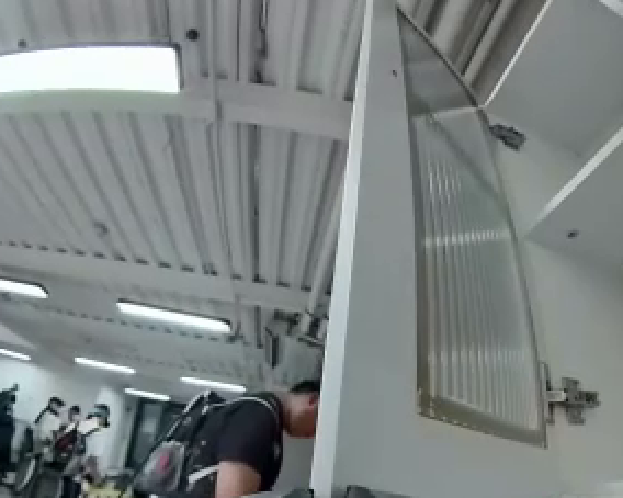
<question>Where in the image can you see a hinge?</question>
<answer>(569, 398)</answer>
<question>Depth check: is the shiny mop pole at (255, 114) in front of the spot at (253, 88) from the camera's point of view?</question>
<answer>not in the image</answer>
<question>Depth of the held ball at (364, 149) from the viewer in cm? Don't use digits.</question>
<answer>not in this picture</answer>
